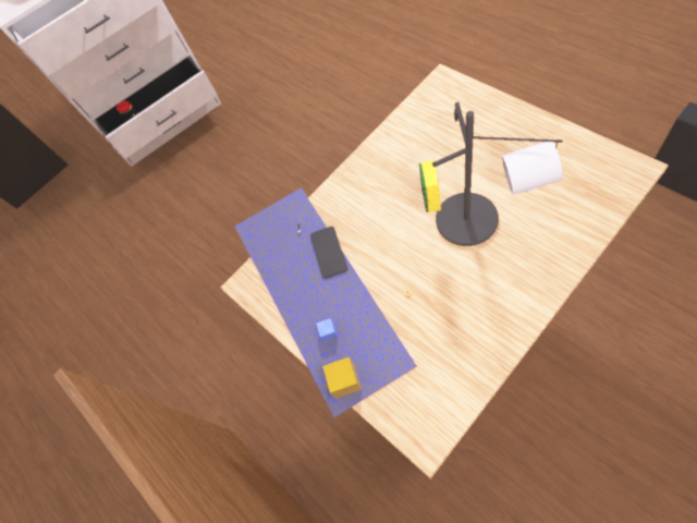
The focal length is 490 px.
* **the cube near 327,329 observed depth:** 116 centimetres
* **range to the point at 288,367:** 194 centimetres
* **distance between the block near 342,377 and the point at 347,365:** 3 centimetres
